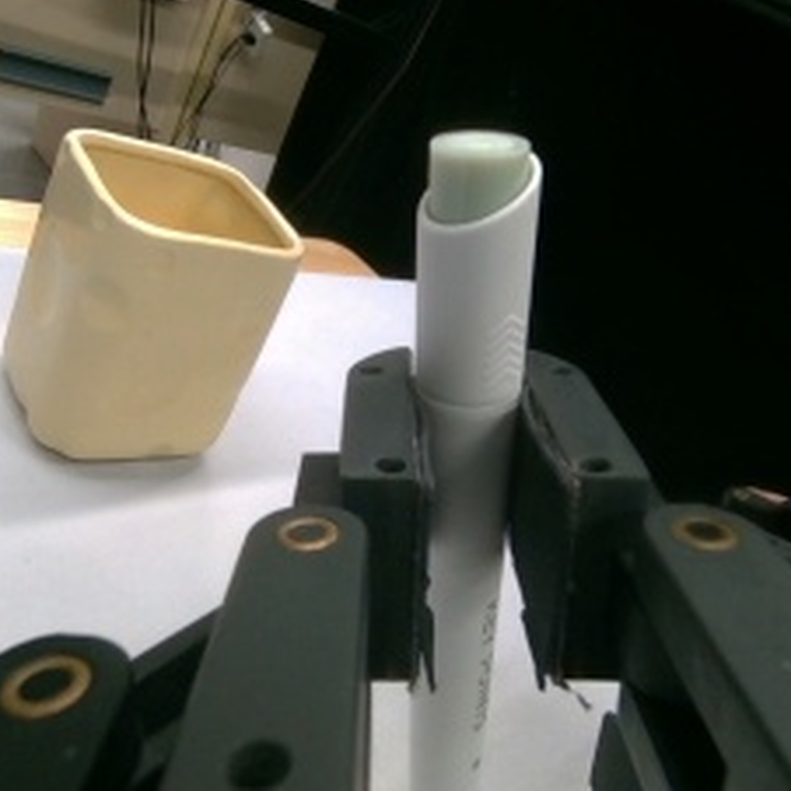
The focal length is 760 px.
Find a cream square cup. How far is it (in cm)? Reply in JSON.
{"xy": [166, 250], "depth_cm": 25.2}
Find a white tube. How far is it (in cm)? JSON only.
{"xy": [481, 201], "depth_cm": 8.3}
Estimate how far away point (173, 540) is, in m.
0.291
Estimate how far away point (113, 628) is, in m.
0.248
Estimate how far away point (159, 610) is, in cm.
26.3
